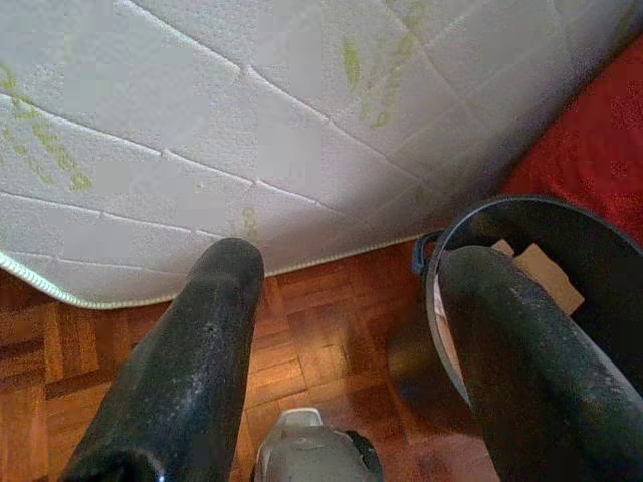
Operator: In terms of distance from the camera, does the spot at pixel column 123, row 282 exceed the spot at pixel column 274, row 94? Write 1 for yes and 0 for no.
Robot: 1
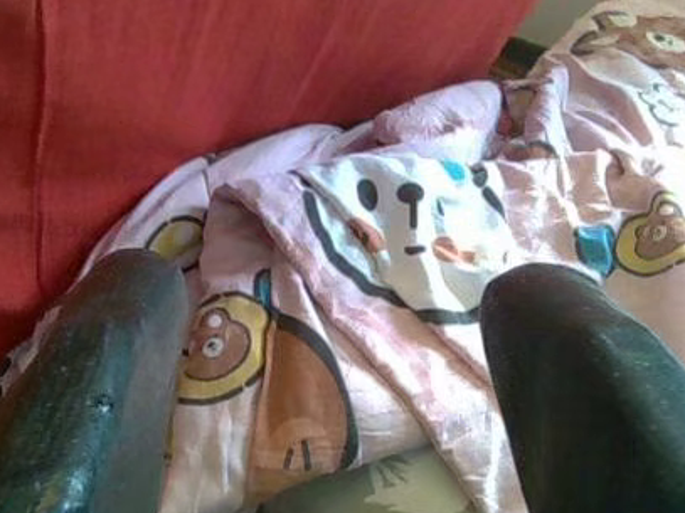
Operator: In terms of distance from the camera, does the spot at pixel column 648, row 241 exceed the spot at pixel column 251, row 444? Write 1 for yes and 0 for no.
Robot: 1
